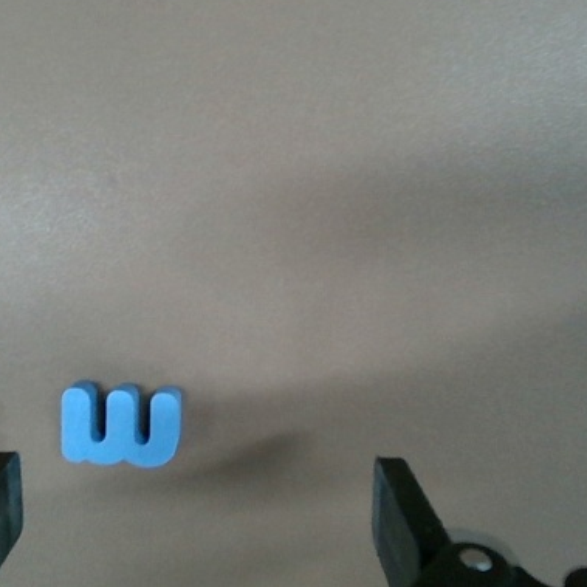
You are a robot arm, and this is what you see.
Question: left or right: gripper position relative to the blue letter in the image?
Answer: right

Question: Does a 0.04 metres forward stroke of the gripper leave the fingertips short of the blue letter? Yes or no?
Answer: No

